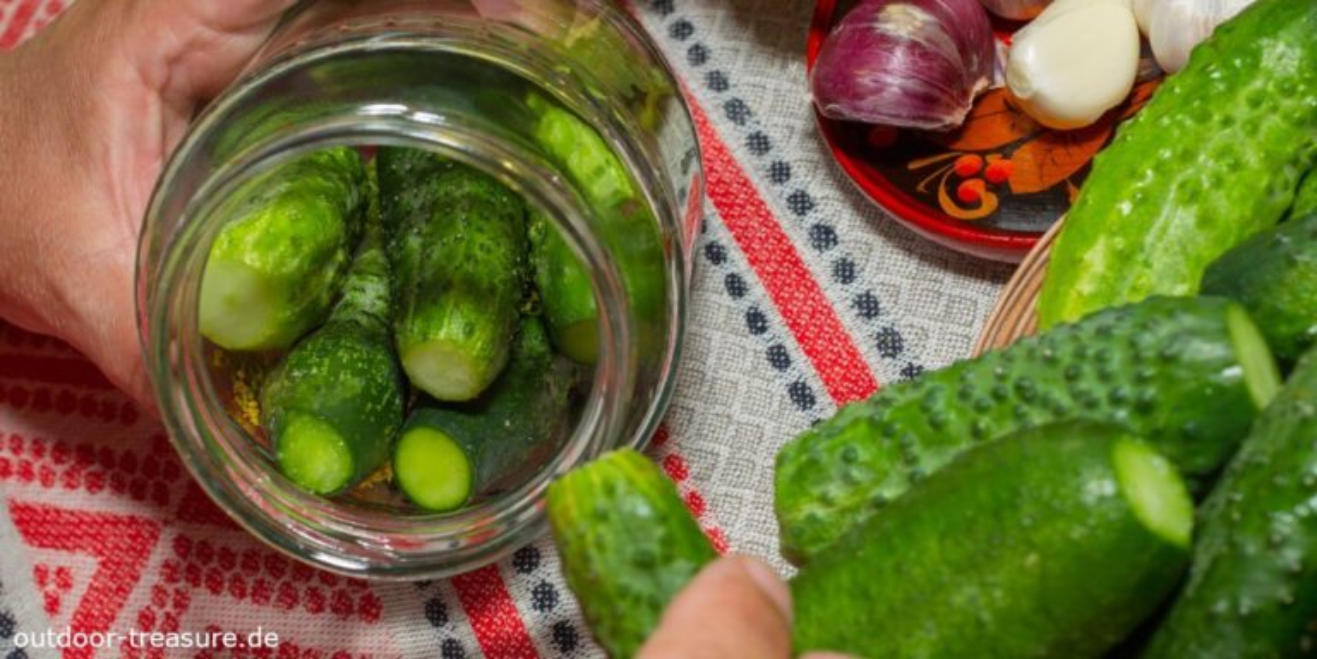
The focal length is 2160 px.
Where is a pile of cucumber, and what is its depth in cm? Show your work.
Position in the image: (420, 311)
Opposite edges: (222, 352), (661, 253)
Apparent size = √((661 - 222)² + (352 - 253)²) = 450 px
Physical size ≈ 10.2 cm
Distance = focal length × physical size / apparent size = 2160 × 10.2 / 450 = 49.0 cm
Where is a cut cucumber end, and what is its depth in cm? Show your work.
Position in the image: (1154, 491)
Opposite edges: (1120, 440), (1187, 548)
Apparent size = √((1187 - 1120)² + (548 - 440)²) = 127 px
Physical size ≈ 2.4 cm
Distance = focal length × physical size / apparent size = 2160 × 2.4 / 127 = 40.8 cm
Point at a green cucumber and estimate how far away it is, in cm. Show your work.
Position in the image: (1026, 386)
Opposite edges: (775, 479), (1266, 345)
Apparent size = √((1266 - 775)² + (479 - 345)²) = 509 px
Physical size ≈ 10.4 cm
Distance = focal length × physical size / apparent size = 2160 × 10.4 / 509 = 44.1 cm
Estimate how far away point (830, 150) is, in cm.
59.3
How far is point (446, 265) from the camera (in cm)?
48.4
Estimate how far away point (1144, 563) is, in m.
0.406
